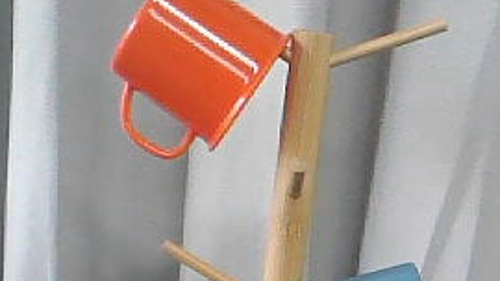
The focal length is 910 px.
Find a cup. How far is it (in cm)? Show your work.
Location: (193, 50)
Endpoints: (129, 30), (241, 109)
Span in the image = sqrt((241 - 129)**2 + (109 - 30)**2) = 137 px
True span ~ 6.7 cm
Depth = focal length * true span / span in the image = 910 * 6.7 / 137 = 44.5 cm
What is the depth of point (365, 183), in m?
0.680
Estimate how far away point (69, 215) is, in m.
0.675
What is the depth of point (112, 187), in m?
0.681
